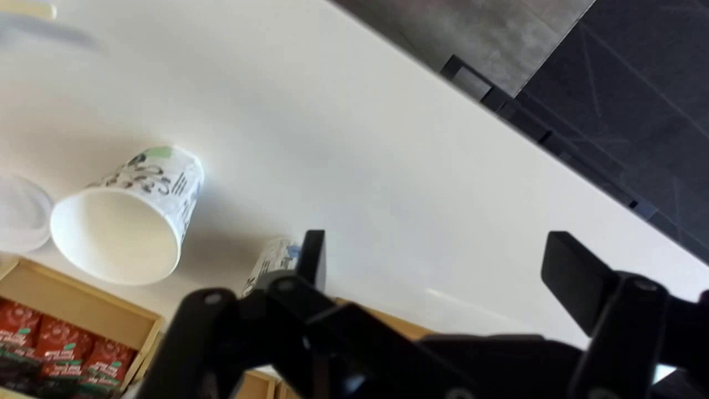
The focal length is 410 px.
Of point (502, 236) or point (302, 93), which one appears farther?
point (502, 236)

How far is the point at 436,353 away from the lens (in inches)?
3.35

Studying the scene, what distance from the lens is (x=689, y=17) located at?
1.146m

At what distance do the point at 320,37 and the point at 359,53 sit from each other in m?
0.034

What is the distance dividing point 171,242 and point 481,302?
355 millimetres

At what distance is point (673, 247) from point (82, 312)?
2.151 ft

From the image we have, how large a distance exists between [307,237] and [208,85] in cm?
25.6

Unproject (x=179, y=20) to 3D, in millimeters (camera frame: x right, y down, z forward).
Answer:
(-142, -144, 324)

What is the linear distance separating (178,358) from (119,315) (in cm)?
44.9

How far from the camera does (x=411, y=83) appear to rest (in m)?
0.355

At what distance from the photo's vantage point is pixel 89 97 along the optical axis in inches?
13.92

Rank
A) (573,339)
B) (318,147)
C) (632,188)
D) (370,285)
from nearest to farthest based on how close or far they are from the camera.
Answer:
(318,147) → (370,285) → (573,339) → (632,188)

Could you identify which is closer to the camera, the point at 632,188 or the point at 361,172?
the point at 361,172

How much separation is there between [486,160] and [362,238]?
0.496ft

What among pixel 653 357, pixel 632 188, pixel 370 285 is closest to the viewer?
pixel 653 357

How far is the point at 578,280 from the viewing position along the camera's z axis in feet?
0.447

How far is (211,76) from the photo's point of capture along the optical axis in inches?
13.68

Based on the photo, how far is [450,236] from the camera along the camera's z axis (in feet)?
1.454

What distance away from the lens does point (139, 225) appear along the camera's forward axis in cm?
36.1

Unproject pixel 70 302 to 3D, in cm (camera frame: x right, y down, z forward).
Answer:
(-30.8, 10.9, 43.6)

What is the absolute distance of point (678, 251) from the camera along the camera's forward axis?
0.462 m

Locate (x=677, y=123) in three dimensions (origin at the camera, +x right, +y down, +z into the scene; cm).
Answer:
(102.8, -25.0, 130.7)

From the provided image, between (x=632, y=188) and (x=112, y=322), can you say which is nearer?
(x=112, y=322)
